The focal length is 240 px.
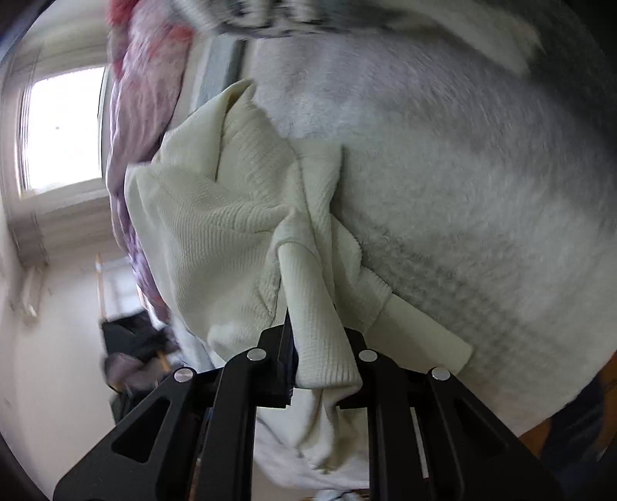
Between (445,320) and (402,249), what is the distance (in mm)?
52

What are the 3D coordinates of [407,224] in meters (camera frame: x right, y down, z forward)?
(0.058, -0.016, 0.127)

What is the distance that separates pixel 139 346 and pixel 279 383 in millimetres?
1980

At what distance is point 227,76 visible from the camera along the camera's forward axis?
0.731 ft

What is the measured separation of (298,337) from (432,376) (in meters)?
0.049

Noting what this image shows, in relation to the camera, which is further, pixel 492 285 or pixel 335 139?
pixel 335 139

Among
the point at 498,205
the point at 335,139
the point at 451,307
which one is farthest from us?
the point at 335,139

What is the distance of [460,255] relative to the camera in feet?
0.354

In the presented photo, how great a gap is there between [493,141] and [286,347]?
0.432ft

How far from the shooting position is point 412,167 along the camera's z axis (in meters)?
0.116

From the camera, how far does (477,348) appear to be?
107mm

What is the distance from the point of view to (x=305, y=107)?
159 mm

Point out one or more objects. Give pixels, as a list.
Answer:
- window (62,127)
- cream sweater (216,216)

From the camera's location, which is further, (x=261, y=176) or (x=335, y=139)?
(x=335, y=139)

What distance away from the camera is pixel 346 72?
0.411 ft

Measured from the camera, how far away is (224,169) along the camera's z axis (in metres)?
0.131

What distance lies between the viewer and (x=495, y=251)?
0.304ft

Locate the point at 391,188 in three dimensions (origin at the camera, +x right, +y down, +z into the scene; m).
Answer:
(0.049, -0.036, 0.129)
